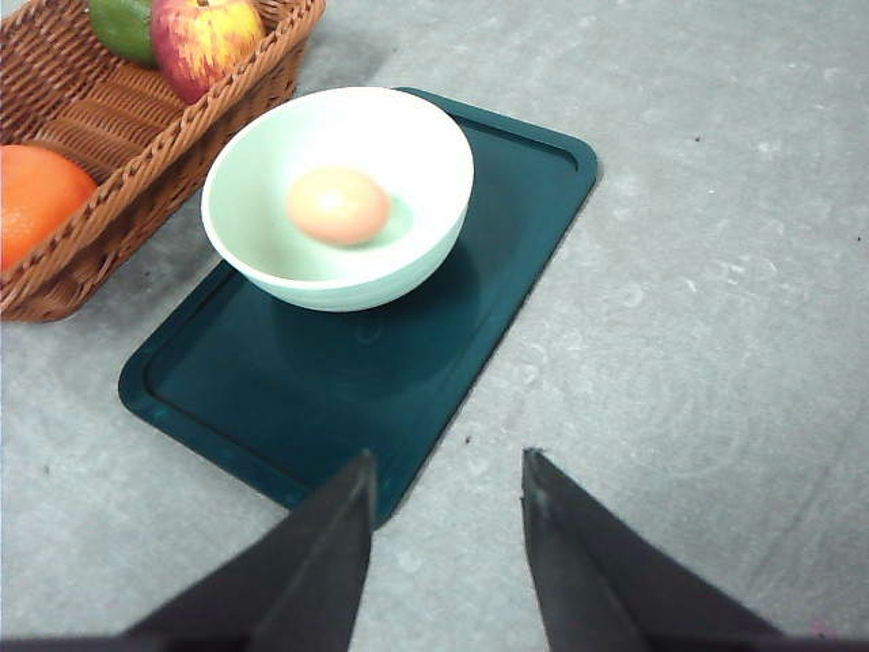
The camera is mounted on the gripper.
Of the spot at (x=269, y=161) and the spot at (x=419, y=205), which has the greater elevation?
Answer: The spot at (x=269, y=161).
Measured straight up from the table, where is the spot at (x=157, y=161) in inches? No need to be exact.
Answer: 2 in.
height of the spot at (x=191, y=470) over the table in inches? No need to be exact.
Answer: 0 in.
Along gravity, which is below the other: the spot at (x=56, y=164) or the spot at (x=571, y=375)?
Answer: The spot at (x=571, y=375).
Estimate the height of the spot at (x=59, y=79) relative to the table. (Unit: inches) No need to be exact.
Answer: 1 in.
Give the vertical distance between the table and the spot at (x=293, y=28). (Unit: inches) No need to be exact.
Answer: 2 in.
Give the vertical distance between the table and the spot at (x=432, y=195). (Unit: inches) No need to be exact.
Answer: 1 in.
